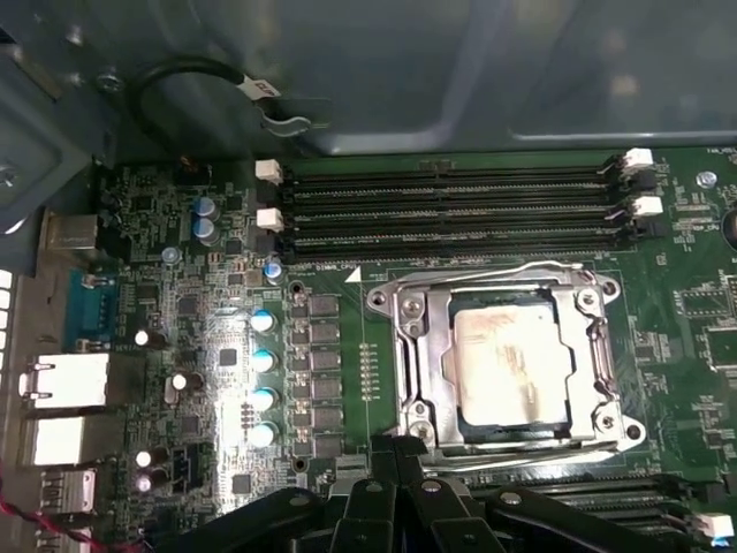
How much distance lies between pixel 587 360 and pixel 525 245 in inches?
1.98

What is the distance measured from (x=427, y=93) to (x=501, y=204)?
0.183 ft

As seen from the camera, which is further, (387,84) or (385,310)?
(385,310)

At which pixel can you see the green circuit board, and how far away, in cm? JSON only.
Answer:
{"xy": [209, 347], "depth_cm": 17.6}

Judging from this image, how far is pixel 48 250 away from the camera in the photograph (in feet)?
0.513

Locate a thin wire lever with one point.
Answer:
(506,273)

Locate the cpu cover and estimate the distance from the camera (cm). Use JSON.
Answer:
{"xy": [593, 358], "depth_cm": 17.3}

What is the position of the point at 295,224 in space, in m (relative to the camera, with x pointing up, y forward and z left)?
(0.023, 0.181, 0.028)

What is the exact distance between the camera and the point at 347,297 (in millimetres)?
181

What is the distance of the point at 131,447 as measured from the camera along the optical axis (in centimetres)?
16.6

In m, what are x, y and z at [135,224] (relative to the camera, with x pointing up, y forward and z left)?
(0.024, 0.186, 0.094)

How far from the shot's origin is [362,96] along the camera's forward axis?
16.4 cm

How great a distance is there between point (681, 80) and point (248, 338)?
0.183 m

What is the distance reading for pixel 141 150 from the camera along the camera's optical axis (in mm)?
181

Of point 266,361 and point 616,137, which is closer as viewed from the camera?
point 266,361

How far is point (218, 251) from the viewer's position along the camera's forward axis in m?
0.184

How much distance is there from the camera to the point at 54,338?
0.158 meters

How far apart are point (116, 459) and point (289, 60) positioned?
0.151 m

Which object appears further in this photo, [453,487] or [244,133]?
[244,133]

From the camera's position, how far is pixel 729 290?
0.614 ft

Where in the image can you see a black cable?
(187, 67)
